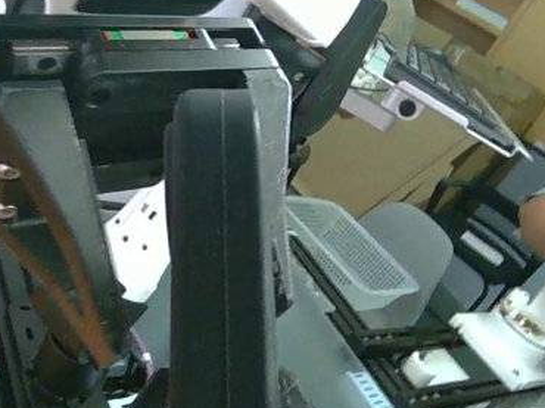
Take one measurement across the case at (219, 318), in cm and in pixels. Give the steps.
Physical size ≈ 1.2 cm
Edge pixels: (170, 319), (274, 317)
Size in pixels = √((274 - 170)² + (319 - 317)²) = 104 px
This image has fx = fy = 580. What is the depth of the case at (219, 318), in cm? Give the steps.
Depth = focal length · physical size / size in pixels = 580 · 1.2 / 104 = 6.7 cm
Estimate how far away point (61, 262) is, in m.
0.180
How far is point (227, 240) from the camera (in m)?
0.068
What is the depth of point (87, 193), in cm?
15.7
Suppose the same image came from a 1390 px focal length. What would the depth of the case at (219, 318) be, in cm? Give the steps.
Depth = focal length · physical size / size in pixels = 1390 · 1.2 / 104 = 16.0 cm
